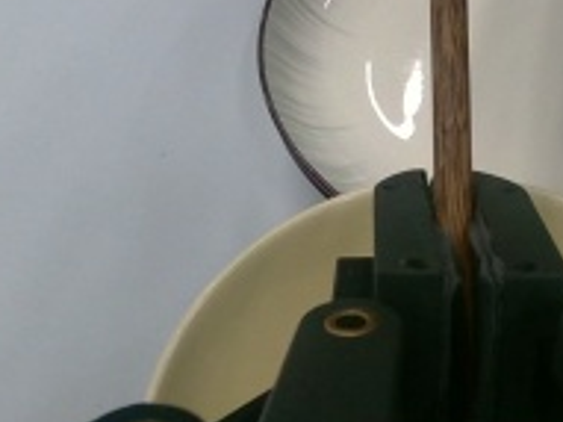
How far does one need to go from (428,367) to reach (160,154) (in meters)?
0.211

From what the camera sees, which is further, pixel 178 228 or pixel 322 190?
pixel 178 228

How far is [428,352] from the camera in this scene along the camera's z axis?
0.263 feet

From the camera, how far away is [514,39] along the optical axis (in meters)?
0.253

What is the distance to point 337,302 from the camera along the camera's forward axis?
0.263 ft

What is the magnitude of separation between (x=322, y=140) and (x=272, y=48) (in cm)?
4.0

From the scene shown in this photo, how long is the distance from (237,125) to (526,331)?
210 mm

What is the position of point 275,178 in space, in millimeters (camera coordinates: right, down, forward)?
(-1, -13, 260)

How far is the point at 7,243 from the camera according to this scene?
0.892 feet

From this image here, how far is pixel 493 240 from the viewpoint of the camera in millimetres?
86

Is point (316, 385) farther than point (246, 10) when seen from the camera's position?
No

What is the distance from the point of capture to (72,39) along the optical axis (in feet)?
1.032

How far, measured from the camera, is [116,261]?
0.258 meters

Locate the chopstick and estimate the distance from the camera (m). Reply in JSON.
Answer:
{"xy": [449, 60], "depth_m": 0.097}

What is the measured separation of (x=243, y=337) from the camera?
0.497 feet

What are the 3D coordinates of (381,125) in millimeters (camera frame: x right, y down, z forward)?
(39, -33, 243)

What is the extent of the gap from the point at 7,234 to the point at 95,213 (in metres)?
0.035
